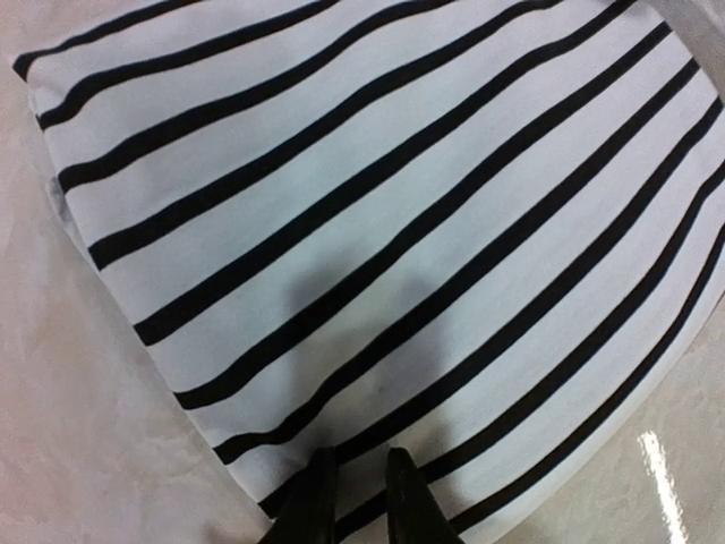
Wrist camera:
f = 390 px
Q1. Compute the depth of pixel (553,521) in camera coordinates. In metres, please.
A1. 0.108 metres

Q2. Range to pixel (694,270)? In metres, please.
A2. 0.121 metres

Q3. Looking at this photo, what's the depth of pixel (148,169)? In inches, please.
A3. 4.0 inches

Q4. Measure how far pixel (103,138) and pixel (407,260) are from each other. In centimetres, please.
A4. 10.6 centimetres

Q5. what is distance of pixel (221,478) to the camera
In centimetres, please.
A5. 10.1 centimetres

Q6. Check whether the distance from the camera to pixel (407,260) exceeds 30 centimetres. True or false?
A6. False

